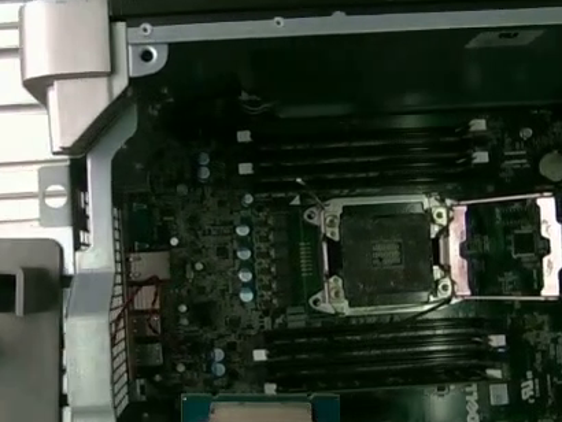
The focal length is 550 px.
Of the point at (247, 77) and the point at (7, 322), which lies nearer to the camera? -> The point at (247, 77)
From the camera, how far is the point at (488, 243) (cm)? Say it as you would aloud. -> Thirty-seven centimetres
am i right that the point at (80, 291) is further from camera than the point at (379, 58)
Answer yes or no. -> No
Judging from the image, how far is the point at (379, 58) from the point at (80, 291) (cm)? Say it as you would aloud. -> Sixteen centimetres
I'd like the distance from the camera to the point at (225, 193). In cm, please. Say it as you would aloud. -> Thirty-five centimetres
